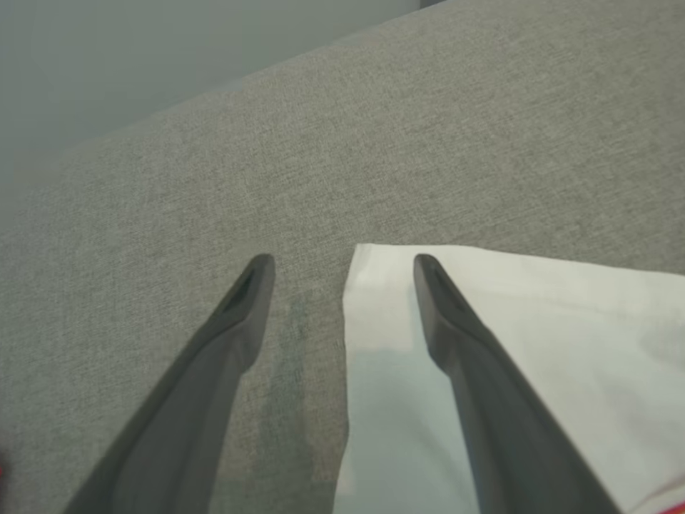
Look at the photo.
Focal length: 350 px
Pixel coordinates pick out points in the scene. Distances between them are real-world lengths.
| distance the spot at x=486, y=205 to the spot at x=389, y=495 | 11 cm |
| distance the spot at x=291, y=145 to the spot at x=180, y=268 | 8 cm |
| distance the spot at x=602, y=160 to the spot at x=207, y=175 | 18 cm |
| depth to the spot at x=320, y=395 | 13 cm |
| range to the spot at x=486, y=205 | 15 cm |
